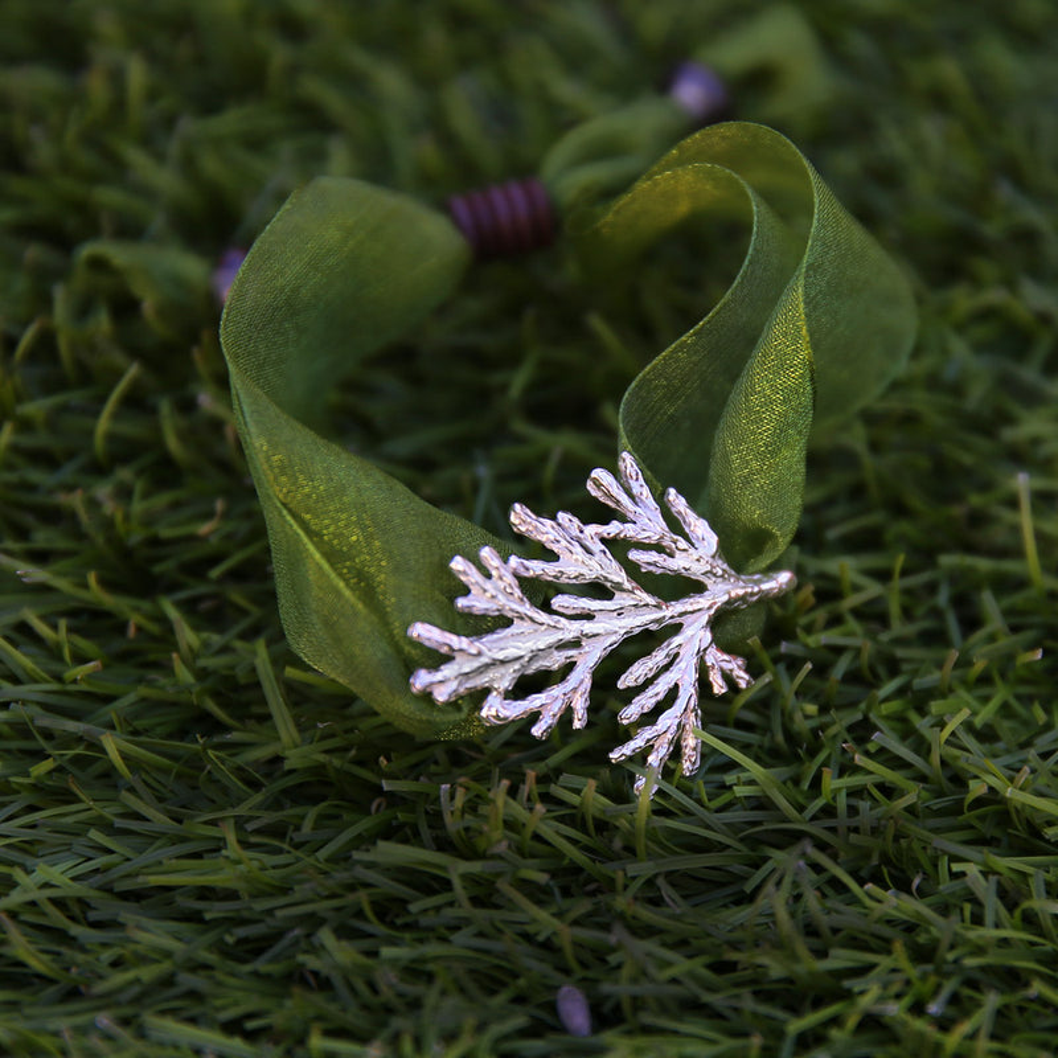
Estimate depth: the green silk ribbon located at [671, 413].
[A] 18.0 centimeters
[B] 57.4 centimeters
[C] 102.5 centimeters
[D] 32.2 centimeters
A
How long is the blurred purple object located at [505, 217] physically?
[A] 2.4 centimeters
[B] 4.5 centimeters
[C] 1.3 centimeters
C
Give me the width of the cypress branch charm located at [601, 619], please.
[A] 3.3 centimeters
[B] 6.9 centimeters
A
